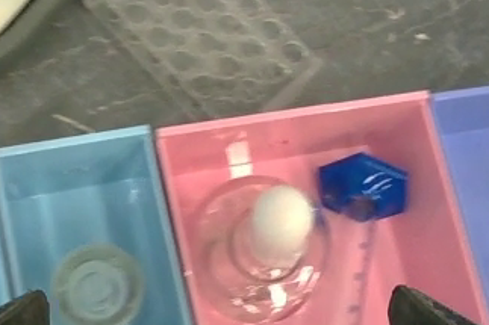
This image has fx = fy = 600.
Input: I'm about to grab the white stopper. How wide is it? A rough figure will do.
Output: About 0.03 meters.
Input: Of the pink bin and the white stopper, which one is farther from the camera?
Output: The pink bin.
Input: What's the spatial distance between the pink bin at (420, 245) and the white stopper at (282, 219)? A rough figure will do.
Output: About 0.14 meters.
